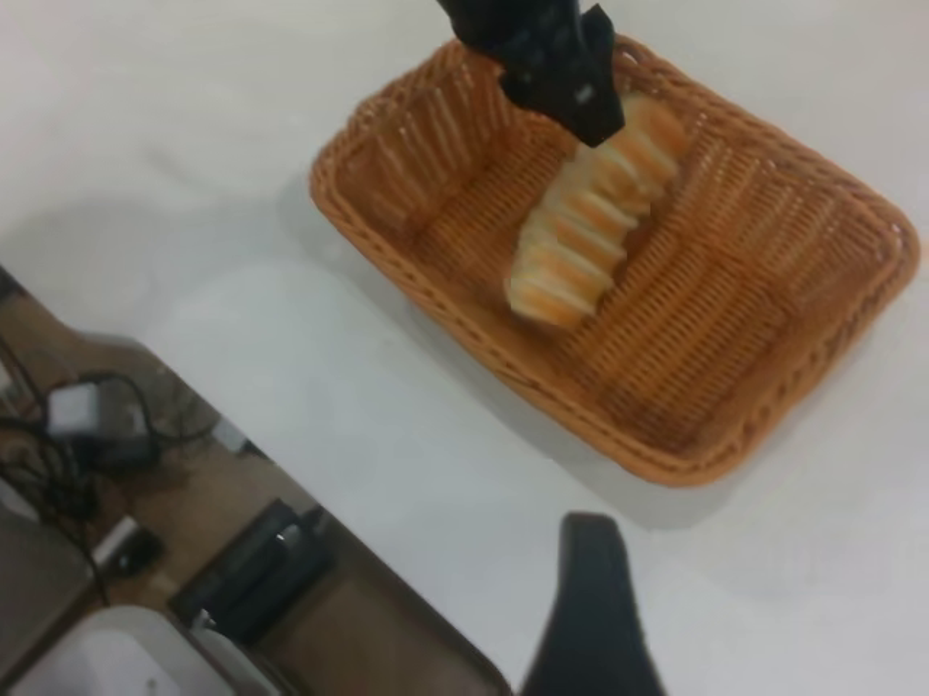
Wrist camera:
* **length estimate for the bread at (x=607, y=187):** 14.6 centimetres
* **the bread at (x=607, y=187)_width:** 5.3 centimetres
